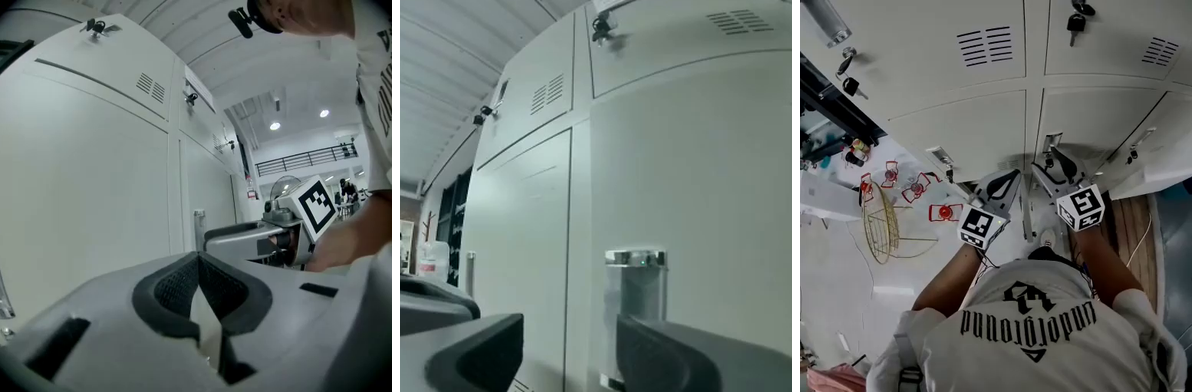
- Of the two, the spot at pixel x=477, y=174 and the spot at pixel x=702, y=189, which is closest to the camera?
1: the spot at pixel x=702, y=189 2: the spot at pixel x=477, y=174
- 1: the spot at pixel x=702, y=189
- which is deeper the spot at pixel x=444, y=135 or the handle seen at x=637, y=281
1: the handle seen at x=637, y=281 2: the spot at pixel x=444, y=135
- 2: the spot at pixel x=444, y=135
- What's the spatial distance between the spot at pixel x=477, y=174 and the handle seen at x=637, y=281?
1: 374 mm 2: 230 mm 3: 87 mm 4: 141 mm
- 1: 374 mm
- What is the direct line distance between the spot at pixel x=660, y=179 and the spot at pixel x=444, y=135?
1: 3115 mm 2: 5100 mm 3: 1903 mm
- 1: 3115 mm
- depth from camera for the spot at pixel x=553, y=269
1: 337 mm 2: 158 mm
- 2: 158 mm
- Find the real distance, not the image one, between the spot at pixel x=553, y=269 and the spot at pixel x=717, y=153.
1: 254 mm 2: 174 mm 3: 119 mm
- 2: 174 mm
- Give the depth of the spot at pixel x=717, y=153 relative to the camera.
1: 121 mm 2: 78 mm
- 1: 121 mm
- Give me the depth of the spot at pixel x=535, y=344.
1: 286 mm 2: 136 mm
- 2: 136 mm
